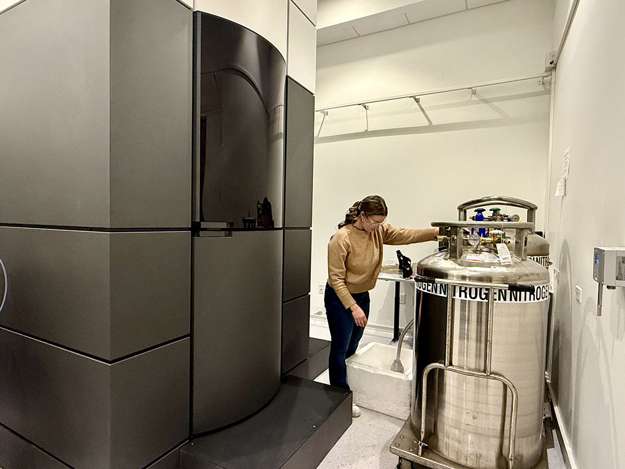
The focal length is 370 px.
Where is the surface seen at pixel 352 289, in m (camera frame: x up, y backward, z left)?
(-0.38, -2.51, -0.27)

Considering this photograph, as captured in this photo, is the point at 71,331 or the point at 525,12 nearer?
the point at 71,331

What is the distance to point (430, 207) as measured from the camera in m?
3.89

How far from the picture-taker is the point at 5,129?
167 cm

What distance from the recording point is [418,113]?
3.96 metres

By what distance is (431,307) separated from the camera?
179 cm

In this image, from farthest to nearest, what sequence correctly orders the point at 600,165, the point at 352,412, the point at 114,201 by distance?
the point at 352,412 > the point at 600,165 > the point at 114,201

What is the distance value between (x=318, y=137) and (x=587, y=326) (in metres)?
3.50

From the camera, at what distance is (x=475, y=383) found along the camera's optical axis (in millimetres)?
1650

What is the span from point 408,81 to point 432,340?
3.16 metres

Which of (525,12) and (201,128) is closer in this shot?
(201,128)

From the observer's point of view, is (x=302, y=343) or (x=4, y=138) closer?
(x=4, y=138)

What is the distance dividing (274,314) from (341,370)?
0.68m

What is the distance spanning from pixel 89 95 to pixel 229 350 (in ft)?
4.19

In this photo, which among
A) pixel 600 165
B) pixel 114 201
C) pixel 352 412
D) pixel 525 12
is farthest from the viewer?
pixel 525 12

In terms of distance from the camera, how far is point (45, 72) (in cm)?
149

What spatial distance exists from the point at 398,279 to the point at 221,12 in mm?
2494

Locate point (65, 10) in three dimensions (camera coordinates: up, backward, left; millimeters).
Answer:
(869, -1425, 961)

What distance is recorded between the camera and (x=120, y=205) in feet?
4.48

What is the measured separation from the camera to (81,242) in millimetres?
1396

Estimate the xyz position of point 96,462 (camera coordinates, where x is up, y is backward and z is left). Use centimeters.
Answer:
(-87, -140, 83)

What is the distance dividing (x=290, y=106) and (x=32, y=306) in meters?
1.83

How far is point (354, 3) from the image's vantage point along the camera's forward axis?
3874 mm
